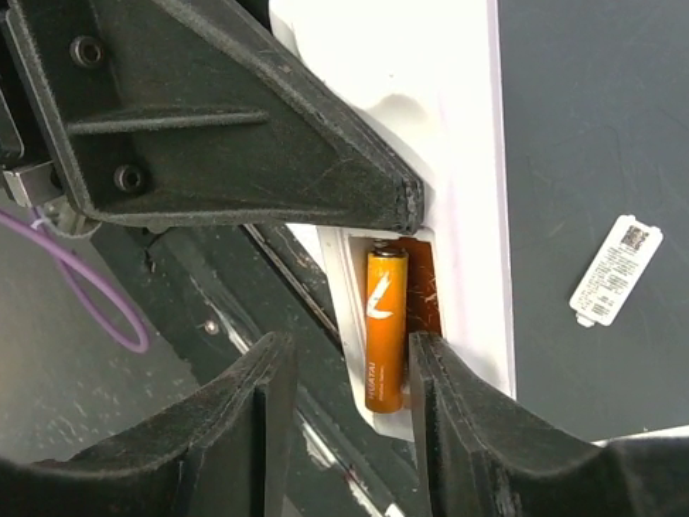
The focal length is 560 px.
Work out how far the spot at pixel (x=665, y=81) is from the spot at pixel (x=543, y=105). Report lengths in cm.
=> roughly 5.9 centimeters
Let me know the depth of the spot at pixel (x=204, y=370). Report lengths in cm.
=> roughly 46.7 centimeters
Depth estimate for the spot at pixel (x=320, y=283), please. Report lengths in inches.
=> roughly 16.4 inches
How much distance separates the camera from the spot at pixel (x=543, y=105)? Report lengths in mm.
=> roughly 292 millimeters
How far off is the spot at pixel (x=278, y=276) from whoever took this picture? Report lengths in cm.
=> roughly 42.8 centimeters
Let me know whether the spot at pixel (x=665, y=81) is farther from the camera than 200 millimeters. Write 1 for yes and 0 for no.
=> 1
